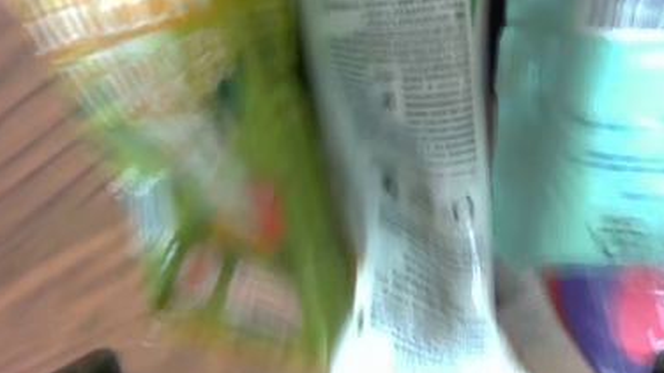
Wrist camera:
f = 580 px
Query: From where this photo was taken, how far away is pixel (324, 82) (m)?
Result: Estimated at 0.135 m.
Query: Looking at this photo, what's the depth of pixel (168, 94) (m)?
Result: About 0.122 m from the camera.
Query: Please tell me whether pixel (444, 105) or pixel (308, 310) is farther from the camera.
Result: pixel (308, 310)
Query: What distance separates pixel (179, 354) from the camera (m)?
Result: 0.221 m, roughly.
